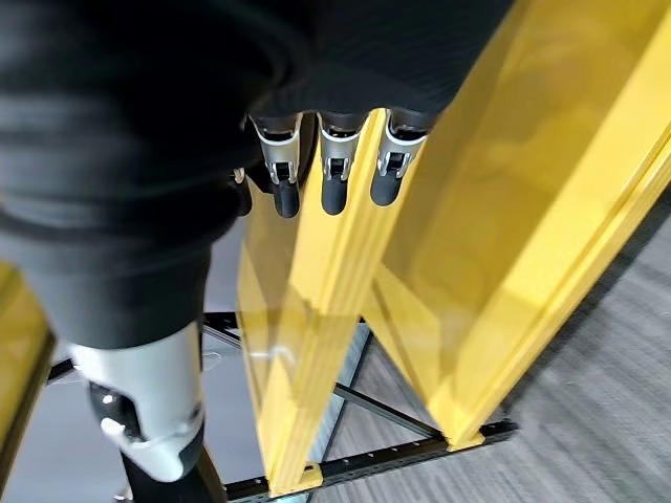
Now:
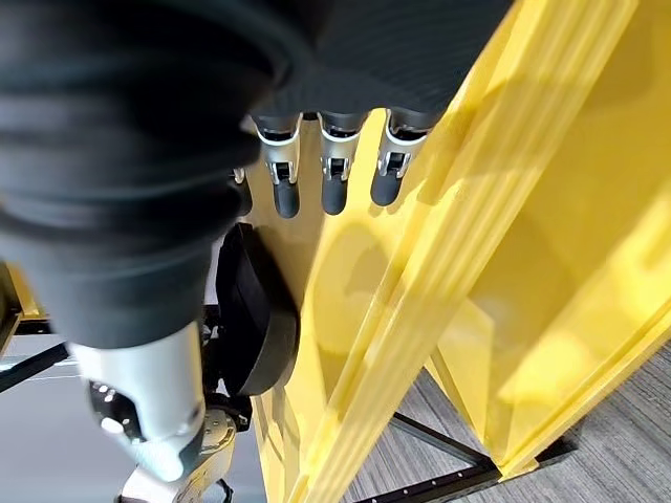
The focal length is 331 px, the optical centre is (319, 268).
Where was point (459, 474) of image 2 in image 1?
[416, 443]
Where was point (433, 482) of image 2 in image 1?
[394, 449]
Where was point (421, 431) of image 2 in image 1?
[387, 410]
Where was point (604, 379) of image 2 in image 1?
[515, 359]
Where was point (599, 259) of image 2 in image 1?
[506, 266]
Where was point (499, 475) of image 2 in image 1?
[448, 445]
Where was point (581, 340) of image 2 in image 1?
[499, 328]
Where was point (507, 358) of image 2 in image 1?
[452, 347]
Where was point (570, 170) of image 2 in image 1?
[485, 200]
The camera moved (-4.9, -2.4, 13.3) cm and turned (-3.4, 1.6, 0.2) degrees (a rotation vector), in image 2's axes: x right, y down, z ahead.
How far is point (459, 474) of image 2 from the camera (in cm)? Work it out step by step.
Same point in image 1: (416, 443)
Lens distortion: small
With the camera's turn undone = (416, 443) rotated by (3.4, -1.6, -0.2) degrees = (404, 417)
Parallax in y = 417 − 474 = -57 px
Pixels from centre = 417 − 268 = 149 px
Depth = (focal length × move down − pixels from centre × move ahead) ÷ parallax = (331 × (-2.4) − 149 × 13.3) ÷ (-57) = (-794.4 − 1981.7) ÷ (-57) = -2776.1 ÷ (-57) = 48.7 cm
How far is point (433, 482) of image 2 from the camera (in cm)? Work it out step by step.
Same point in image 1: (394, 449)
Lens distortion: small
With the camera's turn undone = (394, 449) rotated by (3.4, -1.6, -0.2) degrees = (383, 423)
Parallax in y = 423 − 482 = -59 px
Pixels from centre = 423 − 268 = 155 px
Depth = (focal length × move down − pixels from centre × move ahead) ÷ parallax = (331 × (-2.4) − 155 × 13.3) ÷ (-59) = (-794.4 − 2061.5) ÷ (-59) = -2855.9 ÷ (-59) = 48.4 cm
